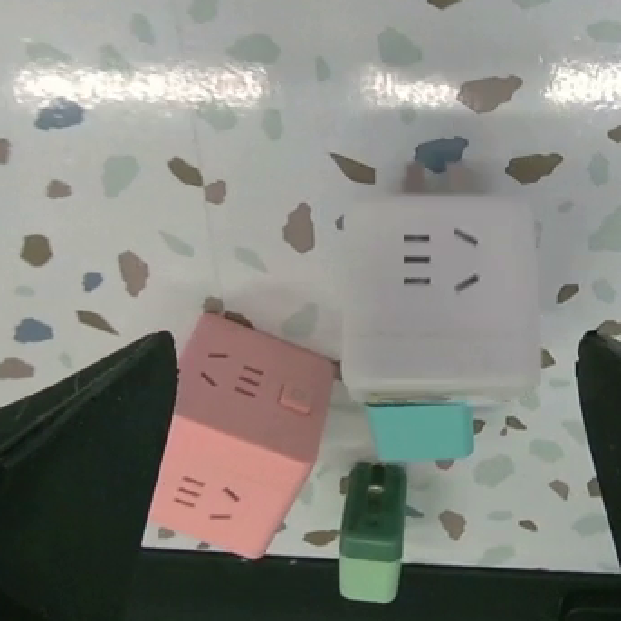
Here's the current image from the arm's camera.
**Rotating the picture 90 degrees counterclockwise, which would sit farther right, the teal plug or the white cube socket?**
the teal plug

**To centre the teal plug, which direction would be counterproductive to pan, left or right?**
left

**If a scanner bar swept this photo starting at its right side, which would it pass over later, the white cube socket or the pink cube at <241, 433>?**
the pink cube

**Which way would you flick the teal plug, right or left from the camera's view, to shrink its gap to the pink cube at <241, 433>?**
left

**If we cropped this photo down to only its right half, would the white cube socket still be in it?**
yes

